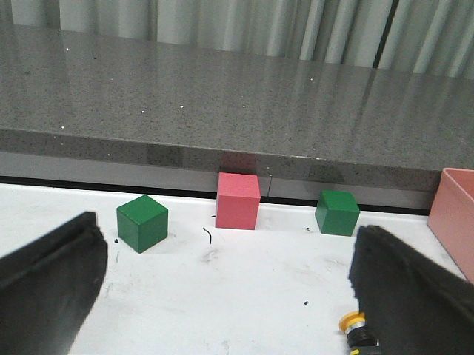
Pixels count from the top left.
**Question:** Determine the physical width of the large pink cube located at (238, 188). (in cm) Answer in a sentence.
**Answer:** The span of the large pink cube located at (238, 188) from edge to edge is 5.9 centimetres.

